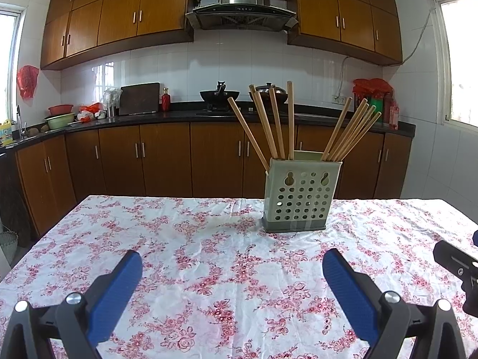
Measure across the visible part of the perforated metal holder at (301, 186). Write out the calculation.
Physical span: about 14.8 cm
Opposite edges: (297, 231), (305, 151)
Span in the image = sqrt((305 - 297)^2 + (231 - 151)^2) = 80 px
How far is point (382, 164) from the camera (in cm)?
148.6
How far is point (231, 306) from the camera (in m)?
0.24
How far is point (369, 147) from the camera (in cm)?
144.4
